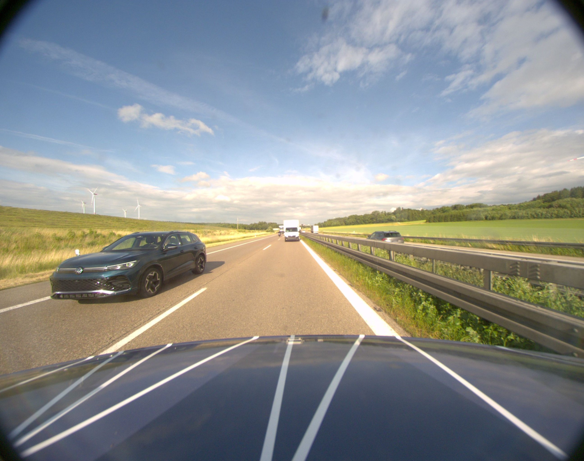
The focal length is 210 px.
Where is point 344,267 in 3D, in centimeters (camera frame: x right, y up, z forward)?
(189, -126, 752)

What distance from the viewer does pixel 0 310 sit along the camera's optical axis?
5023 millimetres

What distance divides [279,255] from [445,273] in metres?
11.1

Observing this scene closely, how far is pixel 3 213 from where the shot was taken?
38031 millimetres

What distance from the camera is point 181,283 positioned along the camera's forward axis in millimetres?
7001

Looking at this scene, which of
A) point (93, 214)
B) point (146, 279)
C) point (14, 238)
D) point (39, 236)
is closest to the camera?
point (146, 279)

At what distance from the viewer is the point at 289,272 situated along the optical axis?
26.4 ft

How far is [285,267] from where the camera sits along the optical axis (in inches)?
349

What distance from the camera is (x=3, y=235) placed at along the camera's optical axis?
20552mm

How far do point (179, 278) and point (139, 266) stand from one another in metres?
1.58

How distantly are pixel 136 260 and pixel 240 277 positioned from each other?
3.31 meters

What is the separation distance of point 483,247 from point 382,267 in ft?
58.2

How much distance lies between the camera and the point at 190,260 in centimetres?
694

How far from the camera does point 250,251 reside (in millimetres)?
17243

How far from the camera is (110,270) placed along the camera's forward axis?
170 inches

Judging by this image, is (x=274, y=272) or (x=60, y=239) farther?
(x=60, y=239)

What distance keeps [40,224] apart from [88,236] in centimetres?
1816

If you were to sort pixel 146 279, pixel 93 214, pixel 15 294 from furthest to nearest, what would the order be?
pixel 93 214 → pixel 15 294 → pixel 146 279

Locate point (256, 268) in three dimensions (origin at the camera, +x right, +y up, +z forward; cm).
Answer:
(-163, -160, 909)

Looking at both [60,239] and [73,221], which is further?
[73,221]

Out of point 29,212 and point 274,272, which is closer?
point 274,272

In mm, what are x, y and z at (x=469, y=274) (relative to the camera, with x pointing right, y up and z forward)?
(2368, -554, 2757)

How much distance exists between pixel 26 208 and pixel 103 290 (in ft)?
280
